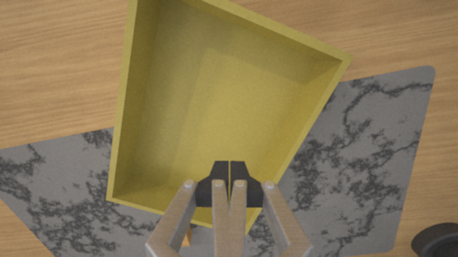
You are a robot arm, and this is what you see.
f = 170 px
Input: Straight-line distance, gripper fingertips to the bin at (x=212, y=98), in inches? Just the number.
Output: 4.9
Input: how much the gripper must go left-right, up-down and front-back for touching the spot at (x=267, y=63), in inches? Just the number. Count left and up and forward as positive.
Output: (-1.7, 2.5, 4.6)
Input: Along the viewing direction, how far away is the spot at (x=36, y=62), in inches? Just the number.
Output: 8.3
Input: How much up or down, in tool terms, separates the jaws' aim from the spot at (x=36, y=62), in inches? Just the number. Use signs: + is up.
Output: 2.5
Input: Tell me whether the spot at (x=323, y=128) is left or right of the end effector.
Output: right
